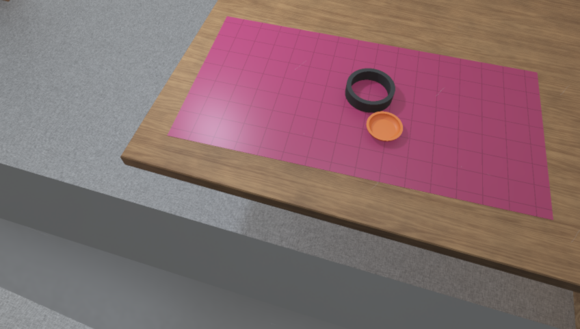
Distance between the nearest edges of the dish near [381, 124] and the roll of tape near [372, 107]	0.8 cm
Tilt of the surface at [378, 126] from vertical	90 degrees
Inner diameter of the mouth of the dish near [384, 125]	5.7 cm
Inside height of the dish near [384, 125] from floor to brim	0.9 cm
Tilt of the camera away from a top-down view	32 degrees
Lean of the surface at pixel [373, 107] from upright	1 degree
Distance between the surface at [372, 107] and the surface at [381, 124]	3.5 cm
